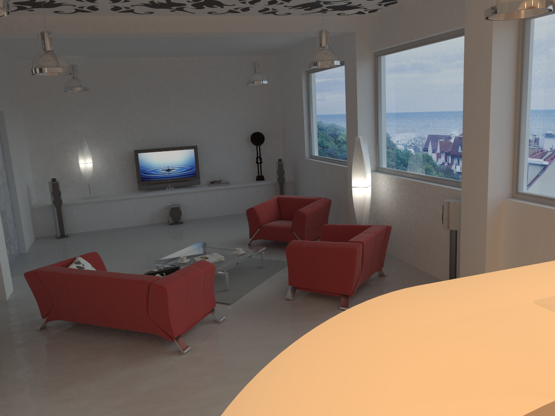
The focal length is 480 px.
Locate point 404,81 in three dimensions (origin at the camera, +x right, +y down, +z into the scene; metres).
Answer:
(1.74, -1.74, 6.62)

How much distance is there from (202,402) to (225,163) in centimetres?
787

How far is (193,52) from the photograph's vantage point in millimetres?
9951

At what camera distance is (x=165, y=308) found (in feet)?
14.6

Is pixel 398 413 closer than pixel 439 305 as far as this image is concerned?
Yes

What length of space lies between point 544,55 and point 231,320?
4.04 metres

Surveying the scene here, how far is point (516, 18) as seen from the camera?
311 centimetres

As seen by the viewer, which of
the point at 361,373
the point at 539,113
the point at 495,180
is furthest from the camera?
the point at 495,180

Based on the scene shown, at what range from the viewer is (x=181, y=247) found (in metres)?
8.32

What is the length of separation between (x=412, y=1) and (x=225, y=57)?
18.4 ft

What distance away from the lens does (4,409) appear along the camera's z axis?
3.82 m

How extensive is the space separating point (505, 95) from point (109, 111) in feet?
26.5

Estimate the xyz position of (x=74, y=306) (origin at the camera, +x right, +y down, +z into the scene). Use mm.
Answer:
(-2082, 1009, 4929)

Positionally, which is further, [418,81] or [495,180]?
[418,81]

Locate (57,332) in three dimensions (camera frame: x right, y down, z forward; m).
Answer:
(-2.37, 1.35, 5.18)

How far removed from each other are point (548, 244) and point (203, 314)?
3438 millimetres

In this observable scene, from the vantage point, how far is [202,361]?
4402 millimetres

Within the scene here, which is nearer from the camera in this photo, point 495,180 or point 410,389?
point 410,389

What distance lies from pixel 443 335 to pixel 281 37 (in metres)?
8.28

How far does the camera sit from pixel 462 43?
5.44 meters

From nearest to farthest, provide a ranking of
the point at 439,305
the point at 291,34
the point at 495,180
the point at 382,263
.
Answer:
1. the point at 439,305
2. the point at 495,180
3. the point at 382,263
4. the point at 291,34

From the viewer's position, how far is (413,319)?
107 centimetres

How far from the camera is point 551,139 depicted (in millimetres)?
4449
